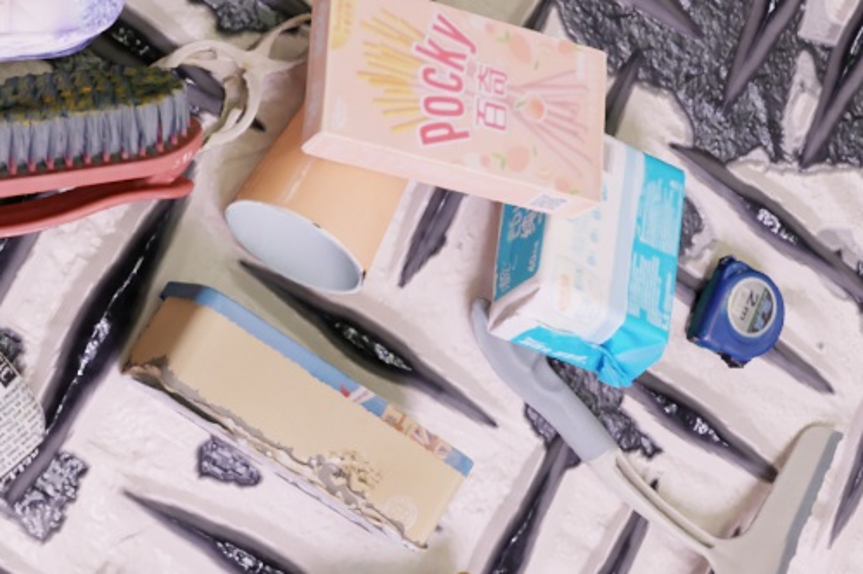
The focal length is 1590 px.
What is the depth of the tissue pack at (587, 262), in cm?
85.5
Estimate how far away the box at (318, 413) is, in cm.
78.4
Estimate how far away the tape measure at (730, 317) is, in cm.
93.2
